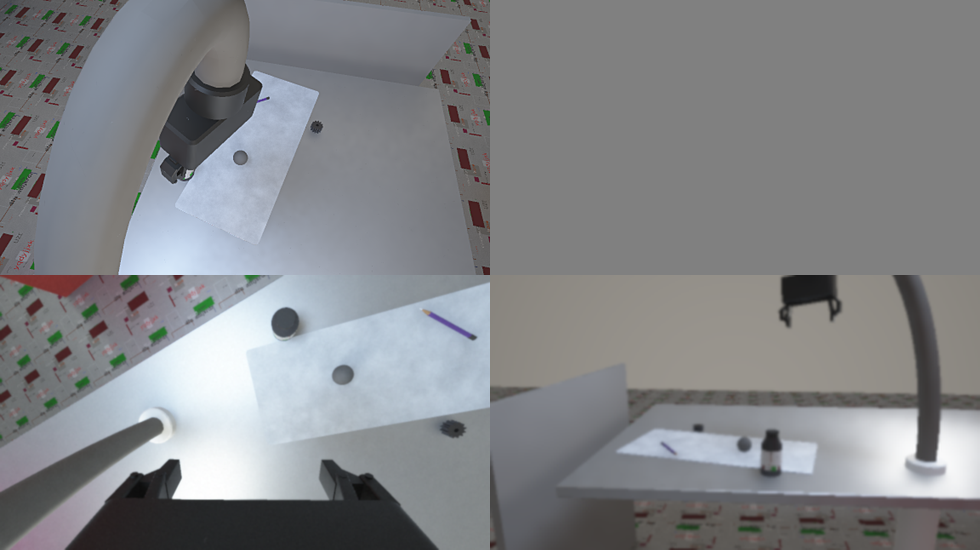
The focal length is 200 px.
[request] Compared with the bottle seen at 285,324, is the gear seen at 452,429 closer to the camera? Reply YES or NO.
[reply] NO
[request] How far does the pencil seen at 449,324 lie from the point of view of this shot in mm?
[reply] 369
[request] Less than 160 millimetres from the camera: is that where the surface at 390,317 is? Reply YES or NO.
[reply] NO
